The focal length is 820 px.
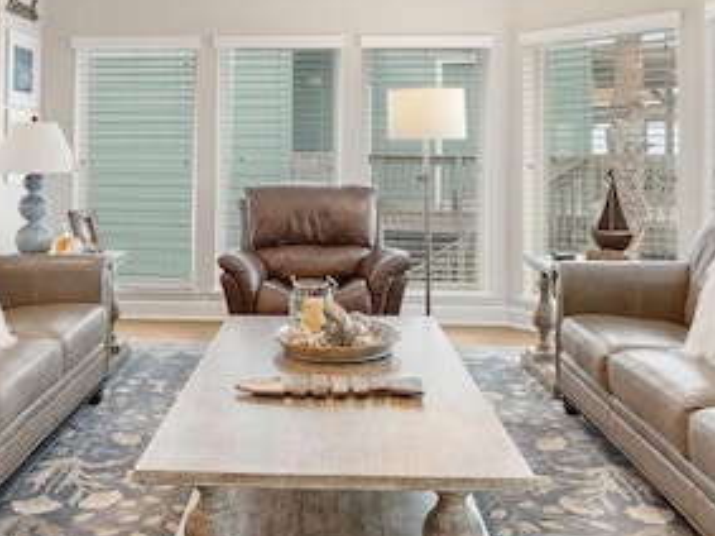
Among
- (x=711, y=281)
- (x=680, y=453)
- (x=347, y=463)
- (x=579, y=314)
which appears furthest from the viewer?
(x=579, y=314)

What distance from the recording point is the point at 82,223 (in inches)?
183

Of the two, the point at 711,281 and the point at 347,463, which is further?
the point at 711,281

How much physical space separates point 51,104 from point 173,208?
3.86 feet

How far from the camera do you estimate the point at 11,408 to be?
2530 mm

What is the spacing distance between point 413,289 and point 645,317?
2.54 meters

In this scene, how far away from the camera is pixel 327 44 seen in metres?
5.89

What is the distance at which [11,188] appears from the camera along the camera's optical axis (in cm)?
538

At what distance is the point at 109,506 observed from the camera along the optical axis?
263 cm

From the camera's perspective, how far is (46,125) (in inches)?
171

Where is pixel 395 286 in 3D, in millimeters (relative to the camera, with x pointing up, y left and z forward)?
(-96, -197, 4534)

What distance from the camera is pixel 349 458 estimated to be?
1844 millimetres

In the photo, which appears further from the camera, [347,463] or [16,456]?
[16,456]

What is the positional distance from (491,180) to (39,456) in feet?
12.7

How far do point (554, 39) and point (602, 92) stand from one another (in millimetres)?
499

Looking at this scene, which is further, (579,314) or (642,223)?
(642,223)

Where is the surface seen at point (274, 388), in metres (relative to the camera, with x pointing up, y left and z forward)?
(-0.33, 0.24, 2.31)

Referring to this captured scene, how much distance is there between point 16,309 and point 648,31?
4068 millimetres

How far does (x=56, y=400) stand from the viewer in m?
3.09

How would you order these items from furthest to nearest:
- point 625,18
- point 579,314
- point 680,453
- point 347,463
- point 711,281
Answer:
point 625,18 → point 579,314 → point 711,281 → point 680,453 → point 347,463

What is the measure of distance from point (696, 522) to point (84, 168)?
491cm

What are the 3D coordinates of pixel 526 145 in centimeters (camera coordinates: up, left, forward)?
(87, -118, 586)

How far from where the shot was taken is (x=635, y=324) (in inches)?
139
